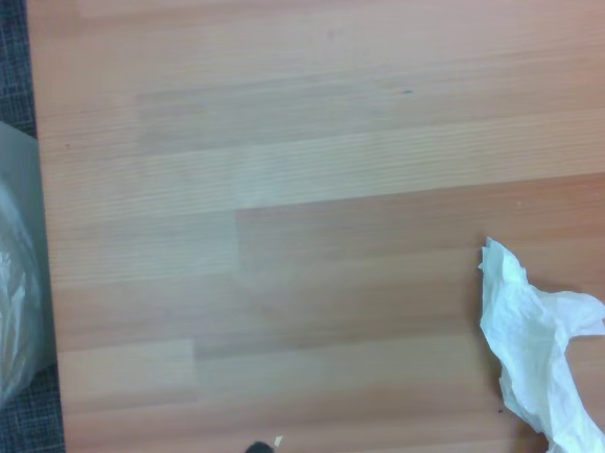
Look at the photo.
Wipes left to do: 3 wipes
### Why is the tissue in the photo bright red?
It isn't red; the tissue is white.

### Checking: how far is the tissue located at column 543, row 361 from my camera right now, in cm?
37.7 cm

### Straight-line distance, the tissue located at column 543, row 361 to the spot at pixel column 367, row 239, in cm?
12.9 cm

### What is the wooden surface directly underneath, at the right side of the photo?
a crumpled white tissue

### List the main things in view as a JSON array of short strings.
["wooden tabletop", "crumpled white tissue", "pale object with plastic at the left edge", "dark woven-looking floor", "small dark object at the bottom edge"]

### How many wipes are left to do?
3 wipes

